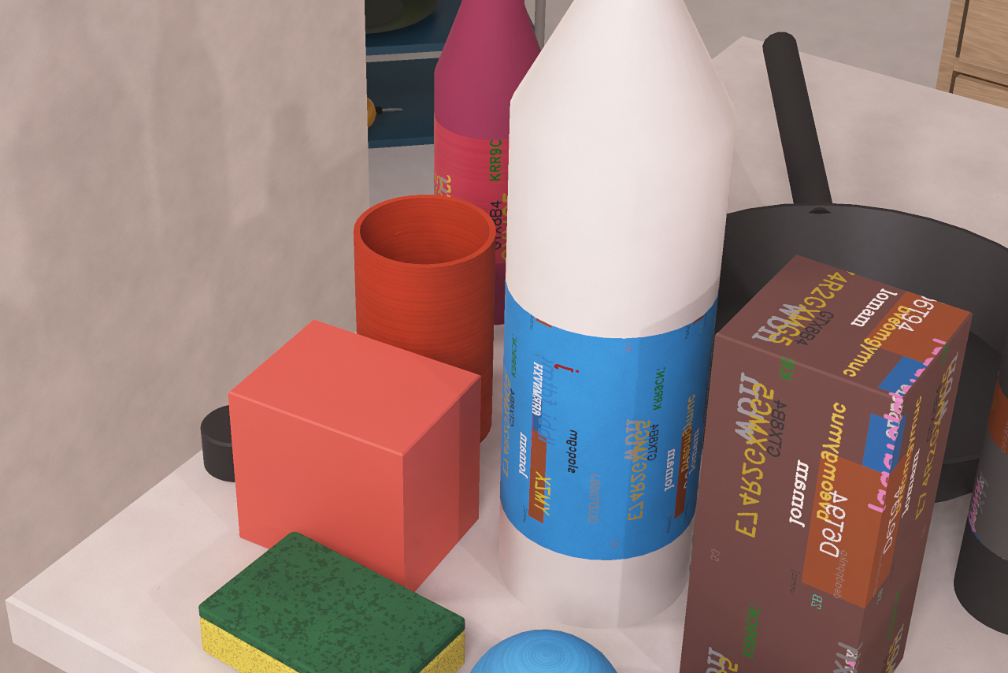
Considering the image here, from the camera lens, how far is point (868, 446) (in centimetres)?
64.1

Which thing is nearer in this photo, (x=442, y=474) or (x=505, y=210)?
(x=442, y=474)

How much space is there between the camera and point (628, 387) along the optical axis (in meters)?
0.71

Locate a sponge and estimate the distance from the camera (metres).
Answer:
(326, 618), 0.748 metres

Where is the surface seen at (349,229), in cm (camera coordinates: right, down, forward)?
(-13.9, -9.6, 160.1)

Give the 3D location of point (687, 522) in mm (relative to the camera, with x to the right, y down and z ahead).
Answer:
(81, 81, 780)

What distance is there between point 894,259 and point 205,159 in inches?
23.76

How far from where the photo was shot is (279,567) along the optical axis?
774 millimetres

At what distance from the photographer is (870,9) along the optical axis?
338.3 centimetres

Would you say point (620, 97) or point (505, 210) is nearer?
point (620, 97)

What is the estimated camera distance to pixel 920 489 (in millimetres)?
693

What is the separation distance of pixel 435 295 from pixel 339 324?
0.82 m

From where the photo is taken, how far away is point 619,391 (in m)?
0.71

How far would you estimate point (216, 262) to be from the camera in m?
1.45

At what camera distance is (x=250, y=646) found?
2.439ft

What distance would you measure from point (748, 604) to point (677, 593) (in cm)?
9.1

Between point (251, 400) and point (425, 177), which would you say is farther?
point (425, 177)

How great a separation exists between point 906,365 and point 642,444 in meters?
0.13
